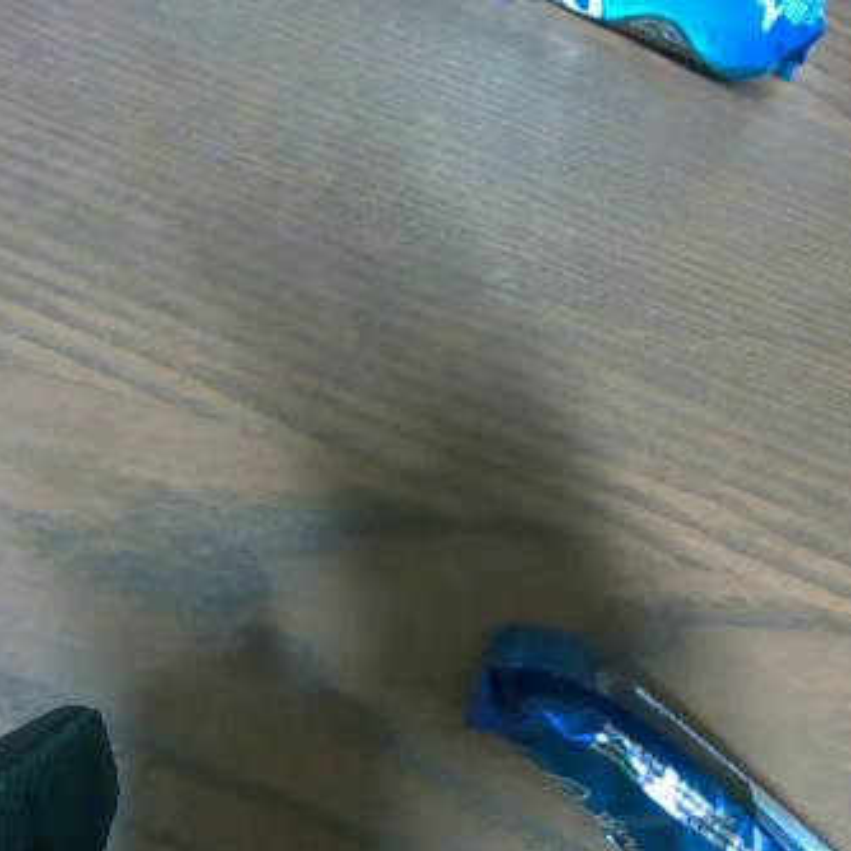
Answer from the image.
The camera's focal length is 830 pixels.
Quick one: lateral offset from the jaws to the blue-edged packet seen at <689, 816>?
For the blue-edged packet seen at <689, 816>: 0.043 m right.
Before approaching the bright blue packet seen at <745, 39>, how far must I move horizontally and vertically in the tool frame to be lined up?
In the tool frame, pointing the fingers straight at the bright blue packet seen at <745, 39> calls for a shift of 0.086 m right and 0.078 m up.
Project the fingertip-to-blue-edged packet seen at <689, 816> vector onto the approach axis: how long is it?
Around 0.051 m to go.
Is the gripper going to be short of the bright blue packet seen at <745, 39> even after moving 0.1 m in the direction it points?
Yes
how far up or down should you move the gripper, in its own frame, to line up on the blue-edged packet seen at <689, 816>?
The up/down offset of the blue-edged packet seen at <689, 816> from the tool axis, in the end effector's frame, is 0.071 m down.
